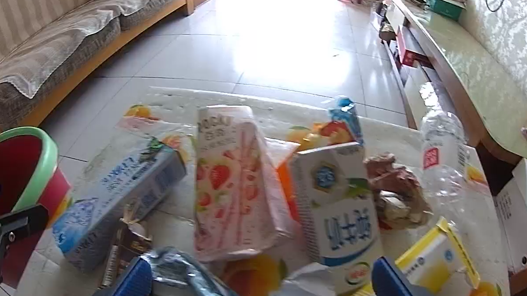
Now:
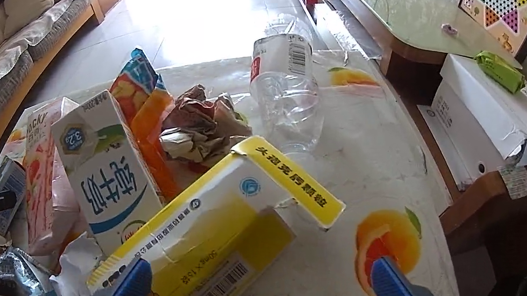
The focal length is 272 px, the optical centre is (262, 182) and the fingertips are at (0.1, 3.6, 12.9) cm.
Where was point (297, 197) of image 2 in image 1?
[466, 267]
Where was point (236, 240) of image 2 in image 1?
[437, 289]
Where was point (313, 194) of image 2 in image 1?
[470, 266]
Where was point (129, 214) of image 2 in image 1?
[359, 256]
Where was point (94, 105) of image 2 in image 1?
[347, 153]
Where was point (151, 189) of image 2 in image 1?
[379, 240]
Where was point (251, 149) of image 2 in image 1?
[445, 228]
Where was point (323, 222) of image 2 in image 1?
[474, 285]
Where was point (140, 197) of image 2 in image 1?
[371, 244]
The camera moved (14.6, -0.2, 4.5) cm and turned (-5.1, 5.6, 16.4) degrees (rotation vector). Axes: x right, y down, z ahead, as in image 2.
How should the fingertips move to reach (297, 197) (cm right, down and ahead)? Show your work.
Match in image 1: (466, 267)
Lens distortion: too large to triangulate
Estimated depth ≈ 14.8 cm
Right of the camera = (x - centre x) * depth / focal length = (297 - 262) * 14.8 / 272 = 1.9 cm
Down from the camera = (y - centre y) * depth / focal length = (197 - 182) * 14.8 / 272 = 0.8 cm
Offset = (right, down, depth) - fingertips = (1.9, 0.8, 14.8) - (0.1, 3.6, 12.9) = (1.8, -2.8, 1.9) cm
Would the fingertips close on that exact spot? no
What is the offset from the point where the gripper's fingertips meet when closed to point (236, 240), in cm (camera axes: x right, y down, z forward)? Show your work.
Match in image 1: (437, 289)
Lens distortion: too large to triangulate
Estimated depth ≈ 13.7 cm
Right of the camera = (x - centre x) * depth / focal length = (236 - 262) * 13.7 / 272 = -1.3 cm
Down from the camera = (y - centre y) * depth / focal length = (240 - 182) * 13.7 / 272 = 2.9 cm
Offset = (right, down, depth) - fingertips = (-1.3, 2.9, 13.7) - (0.1, 3.6, 12.9) = (-1.4, -0.7, 0.8) cm
Would the fingertips close on that exact spot? maybe
